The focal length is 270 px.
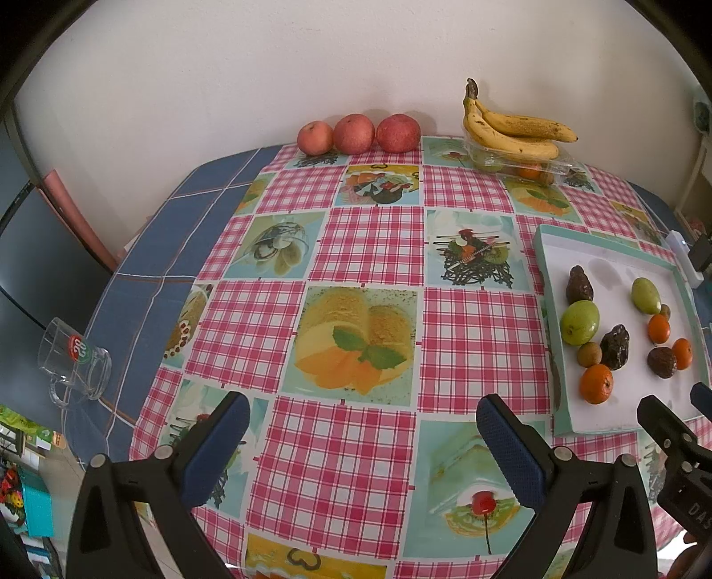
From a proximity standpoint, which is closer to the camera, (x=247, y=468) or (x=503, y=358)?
(x=247, y=468)

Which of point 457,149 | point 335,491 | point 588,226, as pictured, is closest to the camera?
point 335,491

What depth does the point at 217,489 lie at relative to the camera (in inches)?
7.17

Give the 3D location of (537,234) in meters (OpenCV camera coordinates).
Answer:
(0.204, -0.091, 0.259)

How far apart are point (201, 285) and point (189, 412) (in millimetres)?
167

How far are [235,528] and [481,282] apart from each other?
0.333m

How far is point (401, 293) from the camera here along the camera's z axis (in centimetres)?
27.0

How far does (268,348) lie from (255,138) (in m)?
0.527

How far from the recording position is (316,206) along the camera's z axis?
358 mm

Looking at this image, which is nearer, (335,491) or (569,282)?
(335,491)

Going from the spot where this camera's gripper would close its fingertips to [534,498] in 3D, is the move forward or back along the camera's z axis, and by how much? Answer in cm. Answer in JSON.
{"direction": "back", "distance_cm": 7.7}

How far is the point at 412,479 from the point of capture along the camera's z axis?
7.06 inches

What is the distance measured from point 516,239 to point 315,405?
11.47 inches

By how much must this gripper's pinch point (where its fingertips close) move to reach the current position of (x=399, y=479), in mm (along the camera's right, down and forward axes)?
(30, 91, 50)

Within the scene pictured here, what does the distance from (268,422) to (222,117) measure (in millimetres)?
644

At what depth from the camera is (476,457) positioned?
0.181 meters

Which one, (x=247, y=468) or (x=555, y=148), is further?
(x=555, y=148)

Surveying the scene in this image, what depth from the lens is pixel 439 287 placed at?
268 millimetres

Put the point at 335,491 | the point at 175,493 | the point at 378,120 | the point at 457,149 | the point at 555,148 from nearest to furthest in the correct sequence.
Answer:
1. the point at 175,493
2. the point at 335,491
3. the point at 555,148
4. the point at 457,149
5. the point at 378,120

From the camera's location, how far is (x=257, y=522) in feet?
0.544

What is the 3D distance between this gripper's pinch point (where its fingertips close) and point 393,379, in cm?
10.2

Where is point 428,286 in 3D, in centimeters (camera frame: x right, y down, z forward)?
(6.8, -2.7, 27.0)

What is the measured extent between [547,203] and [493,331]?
244mm

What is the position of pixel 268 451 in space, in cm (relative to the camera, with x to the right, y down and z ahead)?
(-7.8, 11.7, 20.2)

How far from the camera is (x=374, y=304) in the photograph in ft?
0.875

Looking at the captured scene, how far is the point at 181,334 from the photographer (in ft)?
0.922

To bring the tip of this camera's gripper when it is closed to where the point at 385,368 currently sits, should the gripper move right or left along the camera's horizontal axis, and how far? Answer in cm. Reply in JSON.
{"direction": "right", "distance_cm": 2.1}
